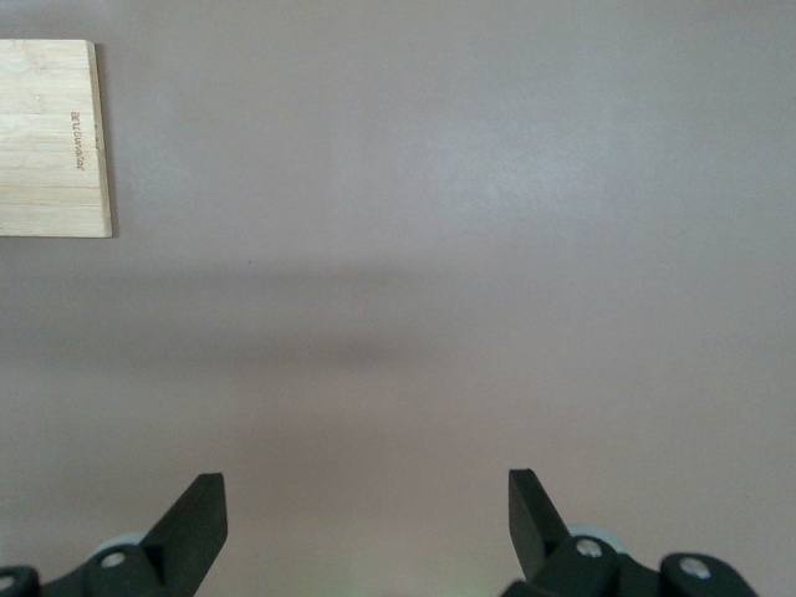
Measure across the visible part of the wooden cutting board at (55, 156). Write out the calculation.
True span ≈ 23.3 cm
Endpoints: (55, 40), (55, 235)
Apparent span = 235 − 40 = 195 px
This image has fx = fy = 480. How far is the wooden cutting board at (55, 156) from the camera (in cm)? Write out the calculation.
Depth = focal length × true span / apparent span = 480 × 23.3 / 195 = 57.4 cm
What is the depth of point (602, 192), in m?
0.573
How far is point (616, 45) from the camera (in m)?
0.541
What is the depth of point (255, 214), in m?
0.609
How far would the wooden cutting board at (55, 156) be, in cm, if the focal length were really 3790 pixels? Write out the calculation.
Depth = focal length × true span / apparent span = 3790 × 23.3 / 195 = 452.9 cm
